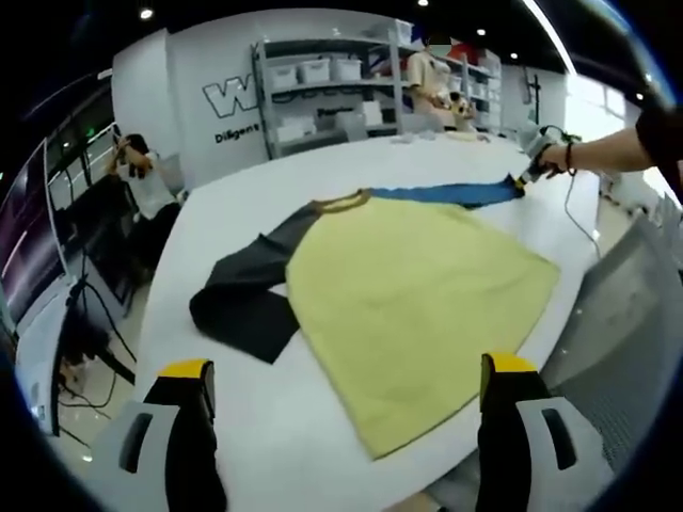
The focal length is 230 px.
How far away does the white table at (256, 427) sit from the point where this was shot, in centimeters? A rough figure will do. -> approx. 15 centimeters
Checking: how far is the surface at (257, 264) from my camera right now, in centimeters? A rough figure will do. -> approx. 33 centimeters
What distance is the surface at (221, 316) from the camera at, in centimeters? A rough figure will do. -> approx. 25 centimeters
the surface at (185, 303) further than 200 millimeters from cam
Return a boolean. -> true
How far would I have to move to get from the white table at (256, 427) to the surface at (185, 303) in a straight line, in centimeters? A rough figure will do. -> approx. 23 centimeters
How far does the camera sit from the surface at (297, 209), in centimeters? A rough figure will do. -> approx. 49 centimeters
